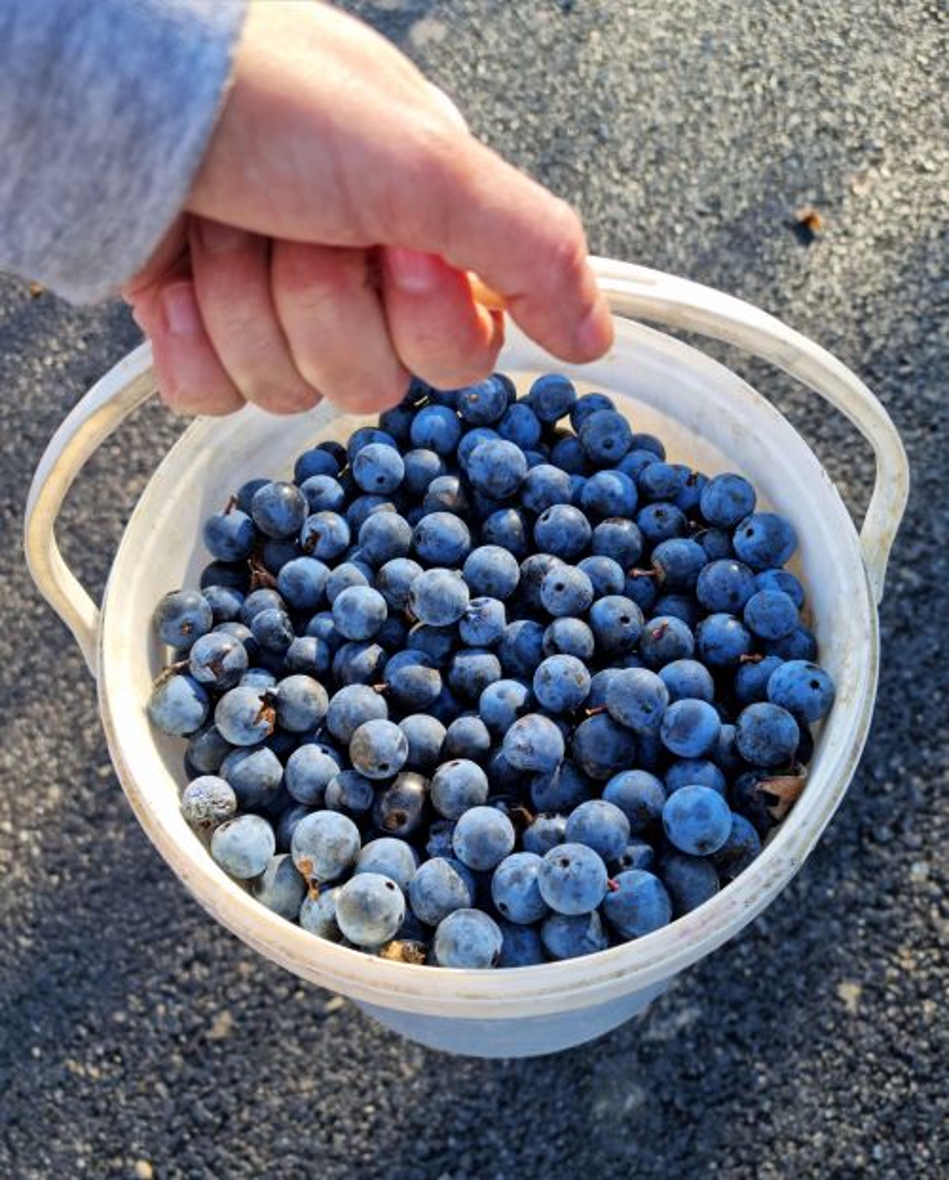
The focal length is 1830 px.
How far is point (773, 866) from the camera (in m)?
0.405
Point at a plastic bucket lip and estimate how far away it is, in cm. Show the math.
Location: (519, 979)
Edge pixels: (154, 837), (837, 803)
Apparent size = √((837 − 154)² + (837 − 803)²) = 684 px
Real size ≈ 15.1 cm
Distance = focal length × real size / apparent size = 1830 × 15.1 / 684 = 40.4 cm
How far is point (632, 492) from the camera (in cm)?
47.8
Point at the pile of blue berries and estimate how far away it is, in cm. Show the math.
Location: (490, 682)
Edge pixels: (148, 710), (815, 647)
Apparent size = √((815 − 148)² + (710 − 647)²) = 670 px
Real size ≈ 16.7 cm
Distance = focal length × real size / apparent size = 1830 × 16.7 / 670 = 45.6 cm
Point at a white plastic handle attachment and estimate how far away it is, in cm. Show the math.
Location: (617, 289)
Edge pixels: (33, 486), (853, 380)
Apparent size = √((853 − 33)² + (486 − 380)²) = 827 px
Real size ≈ 18.8 cm
Distance = focal length × real size / apparent size = 1830 × 18.8 / 827 = 41.6 cm
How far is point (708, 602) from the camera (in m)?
0.463
